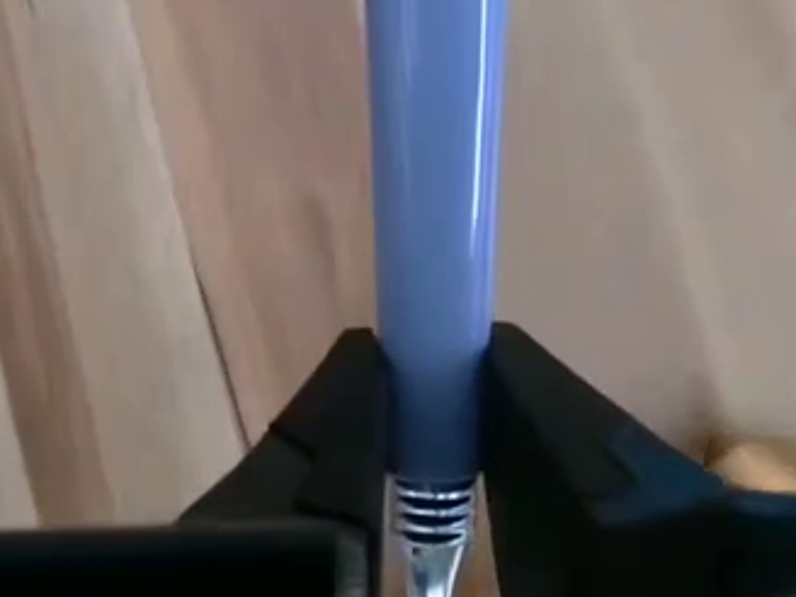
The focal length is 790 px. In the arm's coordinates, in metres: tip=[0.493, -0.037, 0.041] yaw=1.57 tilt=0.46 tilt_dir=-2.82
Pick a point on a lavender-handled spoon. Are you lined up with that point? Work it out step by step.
Lavender-handled spoon: pixel (430, 81)
Spot straight below the gripper: (425, 364)
Error right in the image ≈ 0.002 m
Error up in the image ≈ 0.032 m
Image right, in the arm's axes = (cos(yaw), sin(yaw)) = (cos(1.57), sin(1.57)) = (0.001, 1.000)
Image up, in the arm's axes = (-sin(yaw), cos(yaw)) = (-1.000, 0.001)
Move = error right × image right + error up × image up = 0.002 × (0.001, 1.000) + 0.032 × (-1.000, 0.001) = (-0.032, 0.002) m
Goal = tip + move = (0.493, -0.037) + (-0.032, 0.002) = (0.461, -0.035) m
Length of the move = √((-0.032)² + 0.002²) = 0.032 m
Lined up (within 0.02 m)? 0.032 ≥ 0.02, so no
